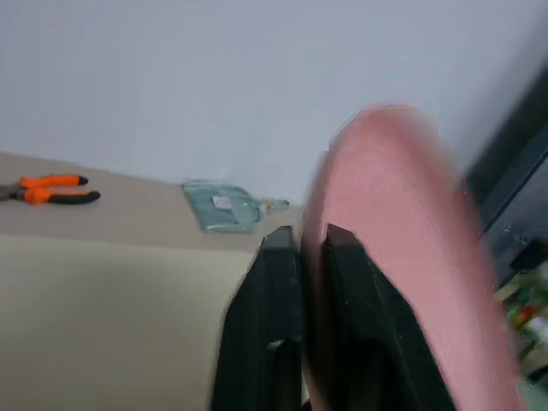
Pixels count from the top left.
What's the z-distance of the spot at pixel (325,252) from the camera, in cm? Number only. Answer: 7.8
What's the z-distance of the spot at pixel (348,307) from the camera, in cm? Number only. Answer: 6.4
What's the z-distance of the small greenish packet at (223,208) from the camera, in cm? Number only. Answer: 61.3
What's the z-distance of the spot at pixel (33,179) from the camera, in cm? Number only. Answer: 45.9
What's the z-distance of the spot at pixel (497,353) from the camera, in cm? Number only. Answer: 20.2
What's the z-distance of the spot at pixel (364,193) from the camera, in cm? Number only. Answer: 15.6
